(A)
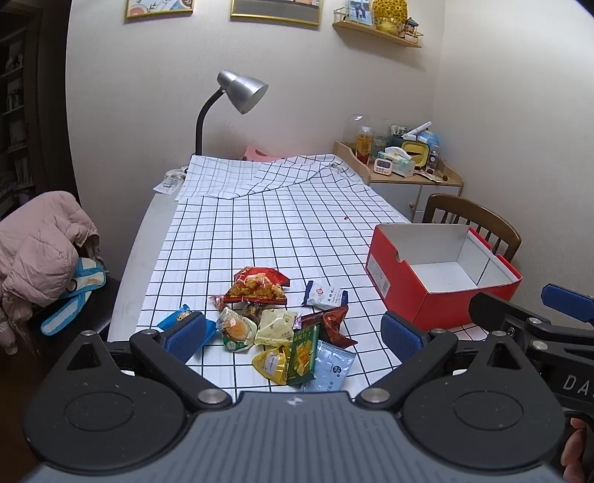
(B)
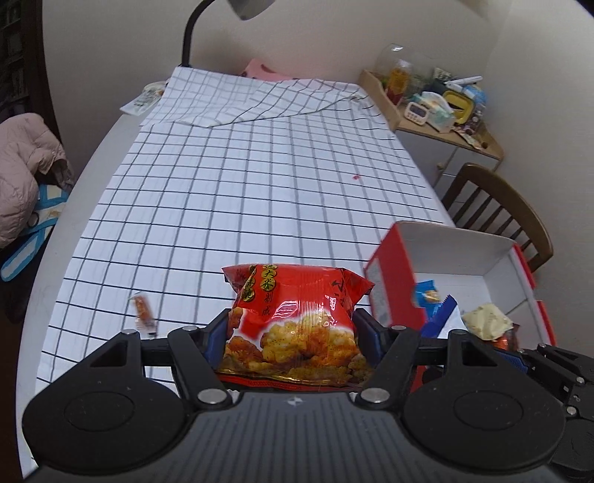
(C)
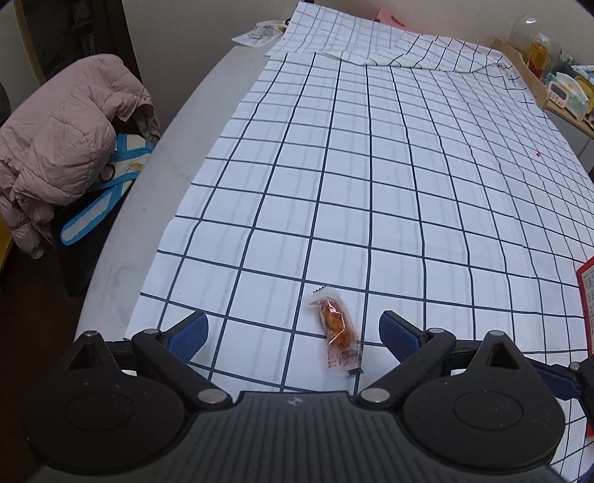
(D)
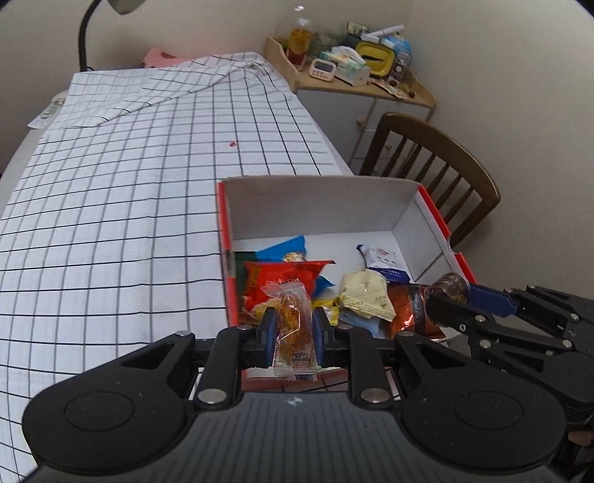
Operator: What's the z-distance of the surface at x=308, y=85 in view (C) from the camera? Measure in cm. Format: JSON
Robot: {"answer_cm": 35.8}
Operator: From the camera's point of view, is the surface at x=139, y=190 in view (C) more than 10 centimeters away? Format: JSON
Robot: {"answer": true}
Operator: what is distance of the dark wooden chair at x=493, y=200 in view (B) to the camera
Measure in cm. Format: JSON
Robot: {"answer_cm": 81.8}
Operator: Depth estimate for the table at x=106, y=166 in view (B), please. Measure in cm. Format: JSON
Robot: {"answer_cm": 45.0}
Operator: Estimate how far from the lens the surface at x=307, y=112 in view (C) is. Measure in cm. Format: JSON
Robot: {"answer_cm": 31.5}
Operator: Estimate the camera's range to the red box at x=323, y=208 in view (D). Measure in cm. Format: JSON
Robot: {"answer_cm": 36.8}
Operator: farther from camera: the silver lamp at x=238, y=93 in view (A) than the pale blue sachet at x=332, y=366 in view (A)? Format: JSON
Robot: {"answer": true}
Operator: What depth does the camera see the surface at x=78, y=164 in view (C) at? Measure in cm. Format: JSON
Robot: {"answer_cm": 48.3}
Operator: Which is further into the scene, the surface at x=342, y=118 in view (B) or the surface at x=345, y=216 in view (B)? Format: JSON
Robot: {"answer": "surface at x=342, y=118 in view (B)"}
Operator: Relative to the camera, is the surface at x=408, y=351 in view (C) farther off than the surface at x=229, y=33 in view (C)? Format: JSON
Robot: {"answer": false}
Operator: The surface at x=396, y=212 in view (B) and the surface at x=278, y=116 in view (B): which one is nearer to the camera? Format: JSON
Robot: {"answer": "surface at x=396, y=212 in view (B)"}
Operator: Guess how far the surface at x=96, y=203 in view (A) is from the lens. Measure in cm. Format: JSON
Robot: {"answer_cm": 106.8}
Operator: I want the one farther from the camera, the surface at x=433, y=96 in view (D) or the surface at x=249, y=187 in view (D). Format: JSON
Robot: {"answer": "surface at x=433, y=96 in view (D)"}
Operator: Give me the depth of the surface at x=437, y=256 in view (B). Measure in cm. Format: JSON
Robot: {"answer_cm": 40.2}
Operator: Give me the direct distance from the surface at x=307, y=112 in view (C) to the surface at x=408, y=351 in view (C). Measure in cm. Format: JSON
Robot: {"answer_cm": 29.9}
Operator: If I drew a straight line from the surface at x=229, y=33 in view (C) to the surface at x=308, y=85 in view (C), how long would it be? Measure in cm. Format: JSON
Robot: {"answer_cm": 59.5}
